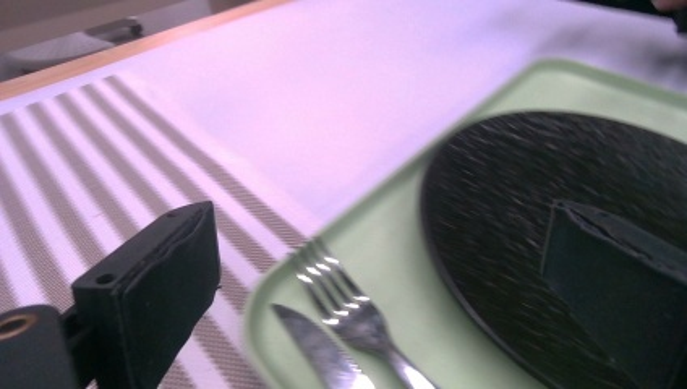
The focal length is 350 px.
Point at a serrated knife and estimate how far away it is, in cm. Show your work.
Position in the image: (337, 368)
Endpoints: (308, 359), (331, 340)
Size in the image = √((331 - 308)² + (359 - 340)²) = 30 px
Physical size ≈ 1.3 cm
Distance from the camera = focal length · physical size / size in the image = 350 · 1.3 / 30 = 15.2 cm
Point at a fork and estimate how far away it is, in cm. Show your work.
Position in the image: (349, 312)
Endpoints: (342, 340), (378, 310)
Size in the image = √((378 - 342)² + (340 - 310)²) = 47 px
Physical size ≈ 2.4 cm
Distance from the camera = focal length · physical size / size in the image = 350 · 2.4 / 47 = 17.9 cm
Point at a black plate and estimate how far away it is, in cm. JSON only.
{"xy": [524, 159], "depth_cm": 24.0}
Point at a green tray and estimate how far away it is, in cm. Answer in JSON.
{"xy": [373, 239], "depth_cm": 21.1}
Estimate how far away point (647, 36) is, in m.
0.40
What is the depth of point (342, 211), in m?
0.23
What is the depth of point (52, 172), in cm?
25.9
